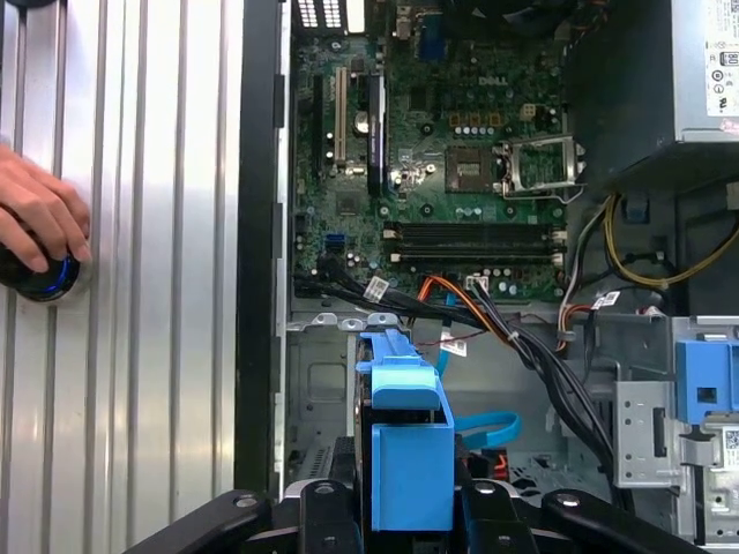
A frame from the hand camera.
The distance between the camera and the slatted bench at [151, 290] comes out to 432mm.
The photo places pixel [46, 476] at a depth of 424mm.
The straight-line distance between pixel [46, 476] and the slatted bench at [151, 290] is 199mm.
Of pixel [557, 252] and pixel [627, 405], the more distant from the viewpoint is pixel [557, 252].
